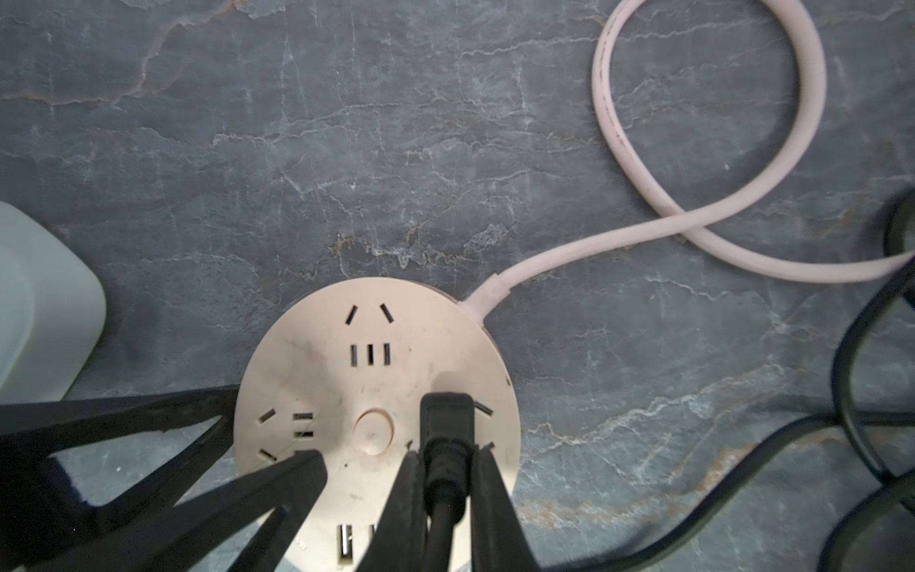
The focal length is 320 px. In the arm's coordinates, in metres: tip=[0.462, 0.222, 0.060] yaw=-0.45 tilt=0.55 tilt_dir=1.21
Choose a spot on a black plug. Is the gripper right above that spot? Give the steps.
Black plug: pixel (446, 421)
Spot straight below the gripper: (450, 467)
Error right in the image ≈ -0.002 m
Error up in the image ≈ 0.011 m
Image right, in the arm's axes = (cos(yaw), sin(yaw)) = (cos(-0.45), sin(-0.45)) = (0.900, -0.435)
Image up, in the arm's axes = (-sin(yaw), cos(yaw)) = (0.435, 0.900)
Move = error right × image right + error up × image up = -0.002 × (0.900, -0.435) + 0.011 × (0.435, 0.900) = (0.003, 0.011) m
Target = tip + move = (0.462, 0.222) + (0.003, 0.011) = (0.465, 0.233) m
Distance to move = √(0.003² + 0.011²) = 0.011 m
Lined up (within 0.02 m)? 0.011 < 0.02, so yes
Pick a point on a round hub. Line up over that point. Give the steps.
Round hub: pixel (317, 377)
Spot straight below the gripper: (450, 467)
Error right in the image ≈ -0.051 m
Error up in the image ≈ 0.020 m
Image right, in the arm's axes = (cos(yaw), sin(yaw)) = (cos(-0.45), sin(-0.45)) = (0.900, -0.435)
Image up, in the arm's axes = (-sin(yaw), cos(yaw)) = (0.435, 0.900)
Move = error right × image right + error up × image up = -0.051 × (0.900, -0.435) + 0.020 × (0.435, 0.900) = (-0.037, 0.040) m
Target = tip + move = (0.462, 0.222) + (-0.037, 0.040) = (0.425, 0.262) m
Distance to move = √((-0.037)² + 0.040²) = 0.054 m
Already lined up (within 0.02 m)? 0.054 ≥ 0.02, so no
